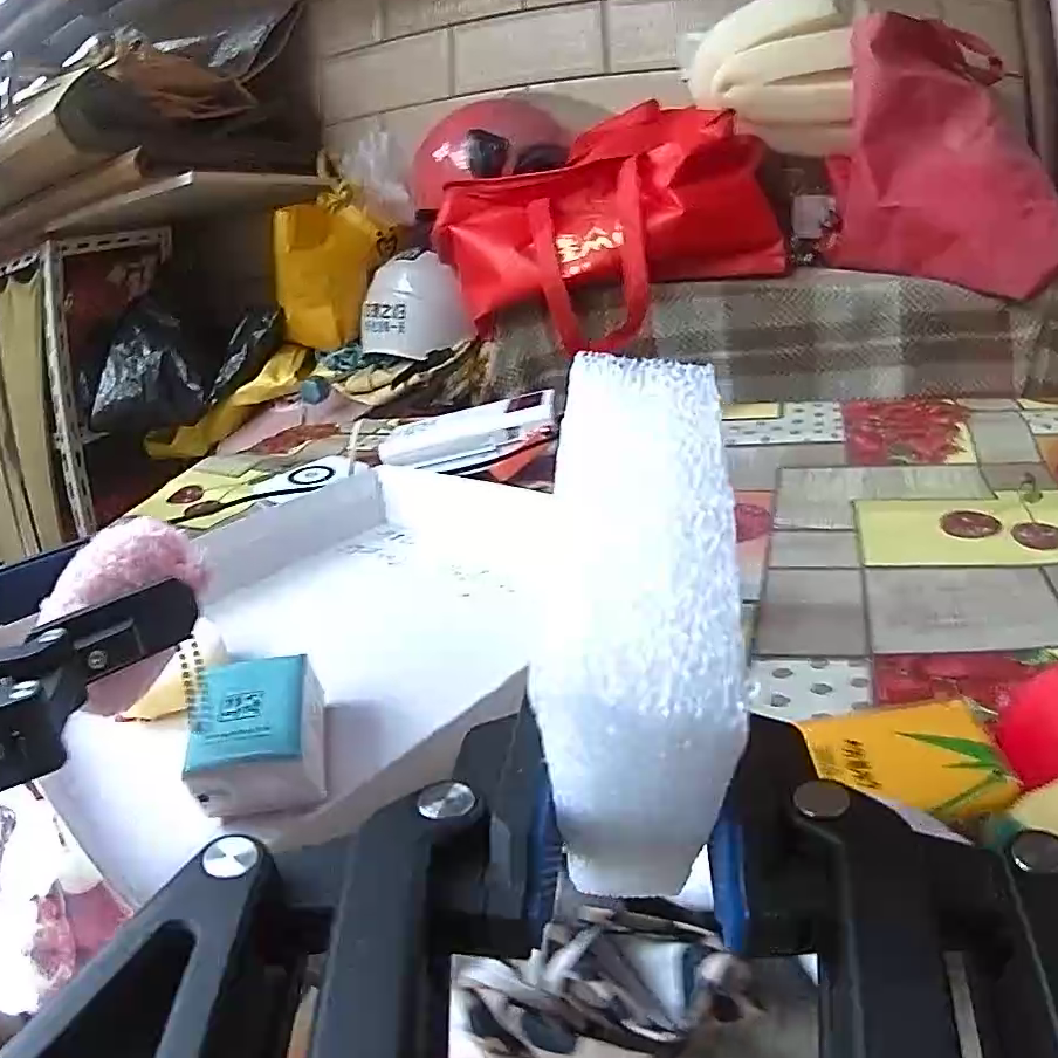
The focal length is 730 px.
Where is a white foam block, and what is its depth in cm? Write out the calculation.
Position in the image: (636, 673)
Edge pixels: (541, 628), (737, 620)
Size in the image = √((737 - 541)² + (628 - 620)²) = 196 px
Actual size ≈ 1.8 cm
Distance from the camera = focal length × actual size / size in the image = 730 × 1.8 / 196 = 6.7 cm
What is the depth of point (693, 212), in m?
0.746
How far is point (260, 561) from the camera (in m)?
0.408
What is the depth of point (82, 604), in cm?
15.4
